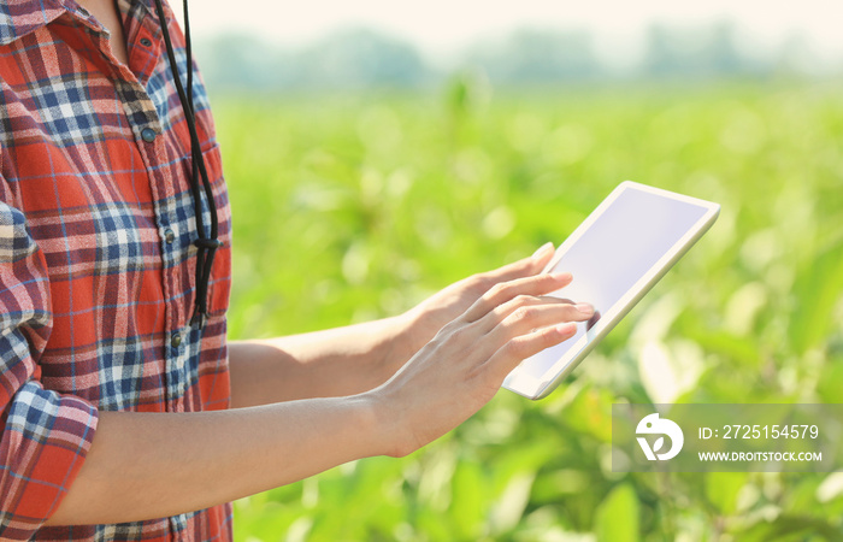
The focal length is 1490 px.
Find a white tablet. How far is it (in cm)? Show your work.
Location: (614, 270)
Edges: (518, 393), (672, 193)
Size in the image = sqrt((672 - 518)^2 + (393 - 193)^2) = 252 px
Real size ≈ 20.0 cm
Depth = focal length * real size / size in the image = 1490 * 20.0 / 252 = 118.3 cm
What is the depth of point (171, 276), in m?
1.11
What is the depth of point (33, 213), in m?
1.01
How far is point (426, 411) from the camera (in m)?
1.05
